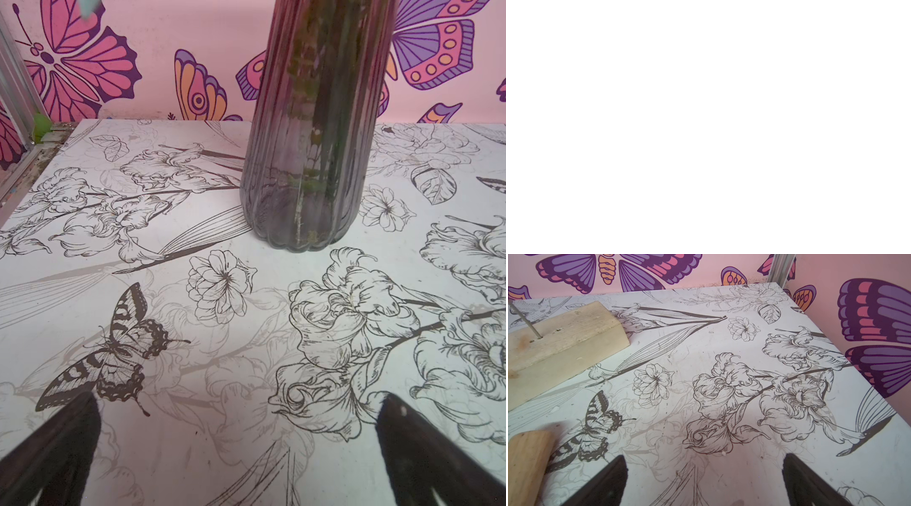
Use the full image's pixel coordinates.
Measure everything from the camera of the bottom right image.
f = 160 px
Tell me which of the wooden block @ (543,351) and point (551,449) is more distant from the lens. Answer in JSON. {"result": "wooden block @ (543,351)"}
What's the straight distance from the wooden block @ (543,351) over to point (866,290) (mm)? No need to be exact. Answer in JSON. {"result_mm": 455}
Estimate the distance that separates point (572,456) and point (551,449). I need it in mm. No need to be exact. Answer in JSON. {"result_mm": 20}
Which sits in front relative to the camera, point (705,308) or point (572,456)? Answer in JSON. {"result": "point (572,456)"}
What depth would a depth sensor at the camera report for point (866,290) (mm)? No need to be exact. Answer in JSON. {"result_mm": 245}
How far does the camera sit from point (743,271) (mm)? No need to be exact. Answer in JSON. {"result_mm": 401}
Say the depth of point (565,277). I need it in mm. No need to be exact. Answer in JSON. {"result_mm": 331}
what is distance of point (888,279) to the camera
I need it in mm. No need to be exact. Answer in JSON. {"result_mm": 218}
